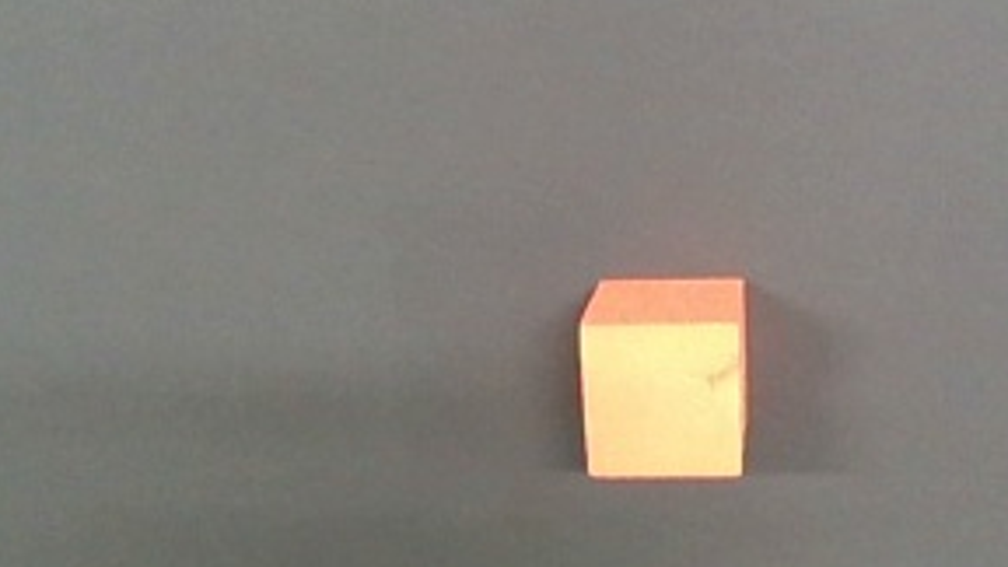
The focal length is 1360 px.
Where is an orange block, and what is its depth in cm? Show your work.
Location: (663, 341)
Edges: (665, 281), (665, 477)
Apparent span = 477 - 281 = 196 px
Real span ≈ 7.9 cm
Depth = focal length × real span / apparent span = 1360 × 7.9 / 196 = 54.8 cm
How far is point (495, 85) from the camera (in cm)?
54.8
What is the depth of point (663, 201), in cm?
55.6
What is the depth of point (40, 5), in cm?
55.2
